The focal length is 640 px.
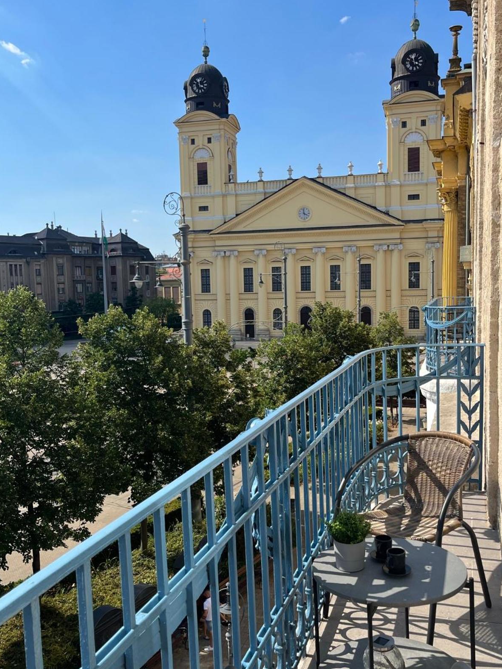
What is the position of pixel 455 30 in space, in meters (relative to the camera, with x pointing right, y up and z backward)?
(6.38, 9.51, -20.00)

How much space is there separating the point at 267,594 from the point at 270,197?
2249 inches

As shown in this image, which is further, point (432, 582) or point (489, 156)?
point (489, 156)

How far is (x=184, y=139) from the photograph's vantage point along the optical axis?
2438 inches

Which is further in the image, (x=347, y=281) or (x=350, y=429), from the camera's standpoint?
(x=347, y=281)

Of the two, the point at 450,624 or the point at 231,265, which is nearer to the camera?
the point at 450,624

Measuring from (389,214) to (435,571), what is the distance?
5674cm

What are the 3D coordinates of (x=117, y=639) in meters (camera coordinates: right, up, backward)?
(-0.34, -0.78, -1.63)

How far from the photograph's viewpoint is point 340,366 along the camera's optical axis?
4473 millimetres

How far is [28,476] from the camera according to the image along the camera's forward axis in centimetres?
1244

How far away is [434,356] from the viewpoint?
834 centimetres

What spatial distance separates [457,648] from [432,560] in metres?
0.79

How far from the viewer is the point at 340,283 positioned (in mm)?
58545

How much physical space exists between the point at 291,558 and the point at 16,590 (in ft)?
6.98

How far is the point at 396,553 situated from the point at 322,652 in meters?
0.92

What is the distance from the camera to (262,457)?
2659mm

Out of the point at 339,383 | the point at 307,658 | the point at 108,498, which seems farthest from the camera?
the point at 108,498

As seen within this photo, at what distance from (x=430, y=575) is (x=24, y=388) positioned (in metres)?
11.4

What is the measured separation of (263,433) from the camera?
2.77m

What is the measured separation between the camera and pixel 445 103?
19361 millimetres

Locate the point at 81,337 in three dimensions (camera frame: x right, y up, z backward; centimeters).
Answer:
(-2038, -38, -7739)

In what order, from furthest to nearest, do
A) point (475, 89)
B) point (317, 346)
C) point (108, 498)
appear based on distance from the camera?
point (317, 346)
point (108, 498)
point (475, 89)

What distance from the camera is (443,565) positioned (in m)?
2.96
